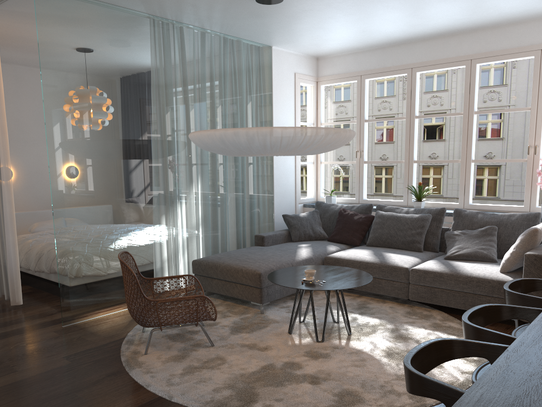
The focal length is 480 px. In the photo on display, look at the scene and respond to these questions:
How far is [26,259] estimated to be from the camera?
5255mm

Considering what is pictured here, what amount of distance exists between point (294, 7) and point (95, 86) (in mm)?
1929

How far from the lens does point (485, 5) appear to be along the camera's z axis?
181 inches

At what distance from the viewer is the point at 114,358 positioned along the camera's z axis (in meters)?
3.41

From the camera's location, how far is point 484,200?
5667 centimetres

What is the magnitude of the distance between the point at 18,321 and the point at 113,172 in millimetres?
1603

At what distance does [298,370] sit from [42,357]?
1.89 metres

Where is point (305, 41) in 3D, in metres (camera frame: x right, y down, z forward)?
(0.41, -1.90, 5.84)

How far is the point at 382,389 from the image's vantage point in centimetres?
286

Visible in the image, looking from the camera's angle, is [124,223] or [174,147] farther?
[174,147]

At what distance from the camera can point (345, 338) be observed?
12.2ft

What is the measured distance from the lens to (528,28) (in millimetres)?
5067

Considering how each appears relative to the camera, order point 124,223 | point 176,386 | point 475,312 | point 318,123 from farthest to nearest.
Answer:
point 318,123
point 124,223
point 176,386
point 475,312

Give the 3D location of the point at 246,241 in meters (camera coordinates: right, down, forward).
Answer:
(-0.30, 0.46, 5.85)

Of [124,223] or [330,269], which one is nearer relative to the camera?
[330,269]

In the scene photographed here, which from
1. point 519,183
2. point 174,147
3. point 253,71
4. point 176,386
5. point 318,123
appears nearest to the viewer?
point 176,386

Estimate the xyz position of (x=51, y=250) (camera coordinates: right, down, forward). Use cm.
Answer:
(-230, 49, 502)

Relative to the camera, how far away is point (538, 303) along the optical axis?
2.50m

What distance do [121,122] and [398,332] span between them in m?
3.07

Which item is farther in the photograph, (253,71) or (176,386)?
(253,71)

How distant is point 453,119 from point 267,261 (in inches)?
2361

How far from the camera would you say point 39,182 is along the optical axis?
7.19m

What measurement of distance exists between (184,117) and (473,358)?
3.51 meters
